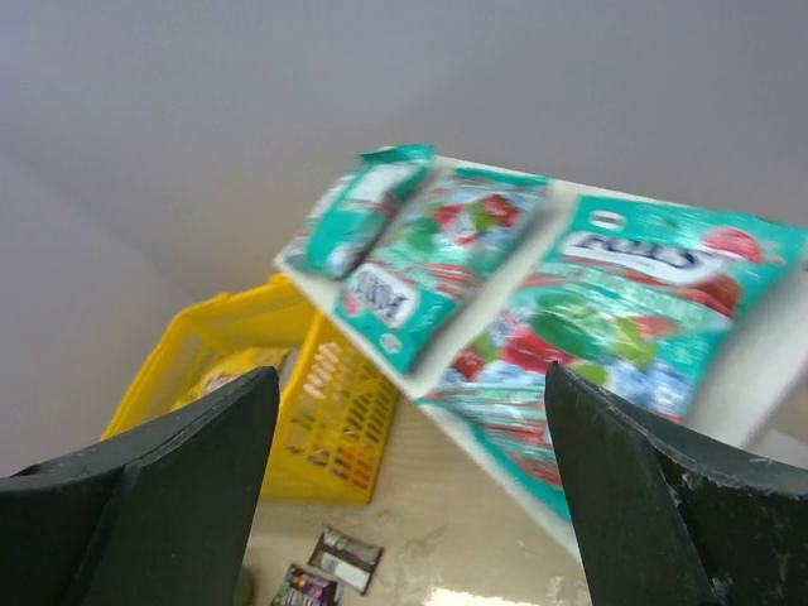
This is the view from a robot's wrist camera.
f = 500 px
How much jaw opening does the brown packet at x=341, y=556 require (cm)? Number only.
5.5
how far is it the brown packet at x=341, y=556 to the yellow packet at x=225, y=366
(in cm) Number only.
40.1
